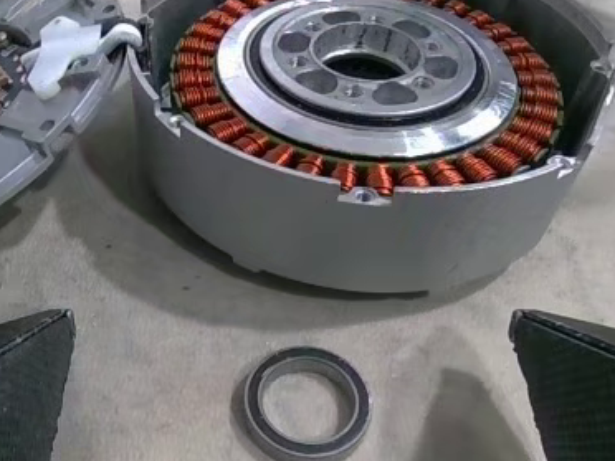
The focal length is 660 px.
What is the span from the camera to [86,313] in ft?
0.401

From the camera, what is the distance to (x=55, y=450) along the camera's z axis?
0.102 meters

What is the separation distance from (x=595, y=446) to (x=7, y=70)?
0.122 m

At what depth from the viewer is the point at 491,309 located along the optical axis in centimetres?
13.2

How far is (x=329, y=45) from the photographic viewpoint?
152mm

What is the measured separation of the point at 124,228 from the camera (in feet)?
0.451

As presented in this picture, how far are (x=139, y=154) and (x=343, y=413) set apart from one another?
0.074 m

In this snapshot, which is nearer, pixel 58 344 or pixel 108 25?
pixel 58 344

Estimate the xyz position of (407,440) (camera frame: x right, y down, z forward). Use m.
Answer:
(0.017, 0.036, 0.110)

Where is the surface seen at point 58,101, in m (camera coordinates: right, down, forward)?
(-0.044, -0.023, 0.112)

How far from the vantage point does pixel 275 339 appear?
122 mm

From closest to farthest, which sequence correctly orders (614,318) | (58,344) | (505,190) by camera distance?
1. (58,344)
2. (505,190)
3. (614,318)

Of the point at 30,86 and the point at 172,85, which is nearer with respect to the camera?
the point at 30,86

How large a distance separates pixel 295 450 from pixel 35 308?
0.190 feet

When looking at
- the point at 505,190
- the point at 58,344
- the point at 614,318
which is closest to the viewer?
the point at 58,344

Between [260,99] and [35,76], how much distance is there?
4.3 centimetres

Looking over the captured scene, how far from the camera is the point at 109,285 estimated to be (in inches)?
5.01

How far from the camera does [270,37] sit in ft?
0.475

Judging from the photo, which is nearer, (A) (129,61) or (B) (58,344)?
(B) (58,344)

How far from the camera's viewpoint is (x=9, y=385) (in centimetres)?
7.3

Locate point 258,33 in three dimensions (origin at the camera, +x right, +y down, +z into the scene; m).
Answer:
(-0.011, -0.044, 0.147)

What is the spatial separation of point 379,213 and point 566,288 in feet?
0.171

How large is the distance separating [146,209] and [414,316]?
0.202 ft
